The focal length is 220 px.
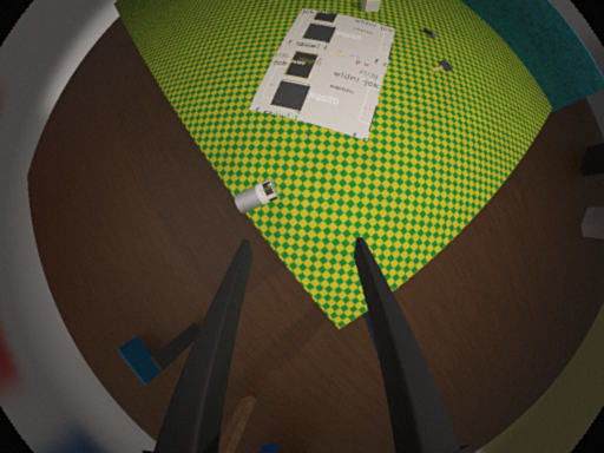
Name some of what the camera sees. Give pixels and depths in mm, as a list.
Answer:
- battery [256, 196]: 311 mm
- block [371, 5]: 278 mm
- key [444, 66]: 289 mm

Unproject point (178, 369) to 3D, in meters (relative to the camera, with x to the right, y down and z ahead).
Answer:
(-1.128, 1.311, 1.471)

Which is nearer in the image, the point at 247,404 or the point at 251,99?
the point at 251,99

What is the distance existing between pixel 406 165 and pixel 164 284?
5.725 ft

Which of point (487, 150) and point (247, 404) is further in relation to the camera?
point (247, 404)

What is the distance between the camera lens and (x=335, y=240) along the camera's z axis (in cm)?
33.5

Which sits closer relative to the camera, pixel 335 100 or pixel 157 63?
pixel 335 100

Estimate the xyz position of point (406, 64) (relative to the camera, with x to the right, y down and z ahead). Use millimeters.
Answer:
(200, -310, 303)

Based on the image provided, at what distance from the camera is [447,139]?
305mm

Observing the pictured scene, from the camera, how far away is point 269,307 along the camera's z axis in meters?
1.334

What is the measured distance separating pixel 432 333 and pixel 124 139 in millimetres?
2980

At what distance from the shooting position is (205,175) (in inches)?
52.52

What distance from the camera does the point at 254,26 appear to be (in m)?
0.328

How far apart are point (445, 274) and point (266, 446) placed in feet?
7.777

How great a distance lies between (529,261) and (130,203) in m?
3.391

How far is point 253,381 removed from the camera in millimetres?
1389

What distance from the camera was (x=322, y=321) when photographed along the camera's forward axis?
4.273 feet

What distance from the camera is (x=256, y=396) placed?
1.398m
